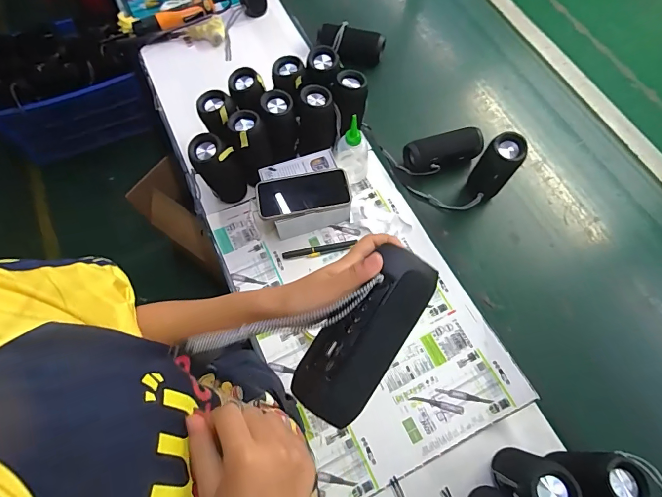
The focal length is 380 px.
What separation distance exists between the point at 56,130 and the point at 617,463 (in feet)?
6.851

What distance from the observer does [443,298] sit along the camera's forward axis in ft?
2.234

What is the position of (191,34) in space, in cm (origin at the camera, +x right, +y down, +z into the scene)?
(-34.0, -52.3, 92.7)

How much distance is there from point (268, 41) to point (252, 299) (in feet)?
2.727

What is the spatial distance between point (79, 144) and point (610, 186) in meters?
1.962

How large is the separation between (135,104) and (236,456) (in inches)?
69.58

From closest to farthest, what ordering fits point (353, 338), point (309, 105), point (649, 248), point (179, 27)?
1. point (353, 338)
2. point (309, 105)
3. point (649, 248)
4. point (179, 27)

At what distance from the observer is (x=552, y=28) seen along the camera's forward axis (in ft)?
3.264

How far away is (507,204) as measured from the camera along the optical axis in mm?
772

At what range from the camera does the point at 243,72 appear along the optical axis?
2.292ft

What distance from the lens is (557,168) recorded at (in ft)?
2.648

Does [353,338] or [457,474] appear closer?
[353,338]

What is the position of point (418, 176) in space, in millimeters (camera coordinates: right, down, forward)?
(186, -152, 790)

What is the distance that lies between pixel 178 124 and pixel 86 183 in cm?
102.7

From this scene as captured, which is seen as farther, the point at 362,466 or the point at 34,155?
the point at 34,155

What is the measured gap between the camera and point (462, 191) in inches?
30.55

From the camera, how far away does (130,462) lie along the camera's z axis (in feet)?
0.756

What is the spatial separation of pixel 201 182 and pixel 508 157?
1.761ft

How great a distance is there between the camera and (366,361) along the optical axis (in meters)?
0.307

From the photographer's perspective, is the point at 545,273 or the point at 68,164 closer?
the point at 545,273

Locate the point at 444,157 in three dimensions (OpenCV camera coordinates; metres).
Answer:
(0.230, -0.184, 0.757)

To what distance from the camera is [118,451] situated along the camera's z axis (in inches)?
8.96

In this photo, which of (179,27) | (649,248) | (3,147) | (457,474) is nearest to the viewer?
(457,474)
